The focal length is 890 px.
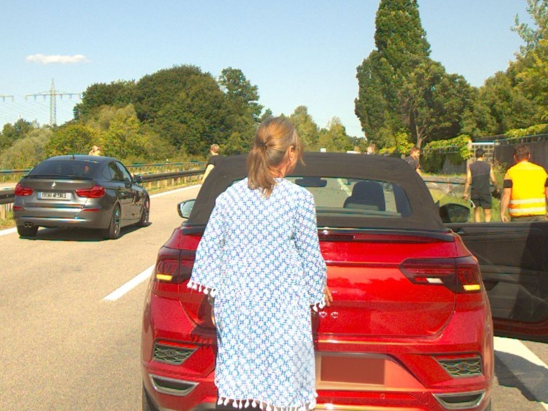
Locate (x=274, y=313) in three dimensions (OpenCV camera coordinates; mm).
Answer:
(-3, 405, 3550)

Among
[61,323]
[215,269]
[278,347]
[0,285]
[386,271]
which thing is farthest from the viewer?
[0,285]

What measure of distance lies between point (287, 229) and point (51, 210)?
1212 cm

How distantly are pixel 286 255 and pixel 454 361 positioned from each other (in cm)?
100

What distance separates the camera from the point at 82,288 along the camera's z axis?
1011 centimetres

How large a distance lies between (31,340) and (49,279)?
3584mm

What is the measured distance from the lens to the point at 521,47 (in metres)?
39.9

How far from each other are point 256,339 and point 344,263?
0.72 meters

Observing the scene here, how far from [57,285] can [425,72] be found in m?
42.0

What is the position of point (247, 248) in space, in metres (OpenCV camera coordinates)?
(-0.11, 0.16, 3.65)

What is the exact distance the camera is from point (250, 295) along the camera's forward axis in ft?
11.7

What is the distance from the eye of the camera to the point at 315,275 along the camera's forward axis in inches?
146

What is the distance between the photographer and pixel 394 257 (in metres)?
4.05

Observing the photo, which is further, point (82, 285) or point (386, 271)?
point (82, 285)

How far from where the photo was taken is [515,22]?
40394mm

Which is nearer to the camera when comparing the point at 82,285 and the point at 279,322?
the point at 279,322

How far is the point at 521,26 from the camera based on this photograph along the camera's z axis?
132ft

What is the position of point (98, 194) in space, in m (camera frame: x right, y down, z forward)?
(-3.05, -0.17, 15.37)

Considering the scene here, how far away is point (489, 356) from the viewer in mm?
4281

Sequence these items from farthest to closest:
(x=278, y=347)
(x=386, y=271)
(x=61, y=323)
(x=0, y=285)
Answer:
(x=0, y=285), (x=61, y=323), (x=386, y=271), (x=278, y=347)

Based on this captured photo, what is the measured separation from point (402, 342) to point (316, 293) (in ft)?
1.73

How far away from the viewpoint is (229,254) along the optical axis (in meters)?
3.74

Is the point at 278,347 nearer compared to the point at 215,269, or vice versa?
the point at 278,347
